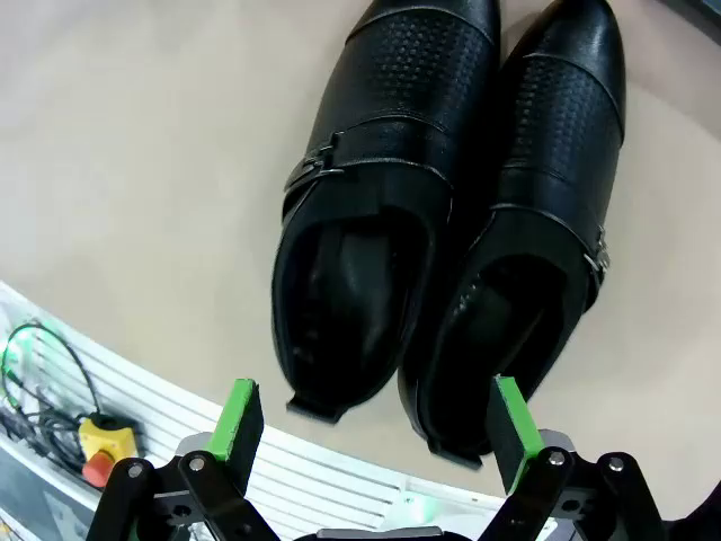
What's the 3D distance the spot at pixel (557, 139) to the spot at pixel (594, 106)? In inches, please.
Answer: around 1.5 inches
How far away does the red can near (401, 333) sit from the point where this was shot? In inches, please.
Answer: not visible
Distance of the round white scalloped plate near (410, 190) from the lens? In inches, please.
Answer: not in this picture
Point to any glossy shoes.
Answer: (388, 170)
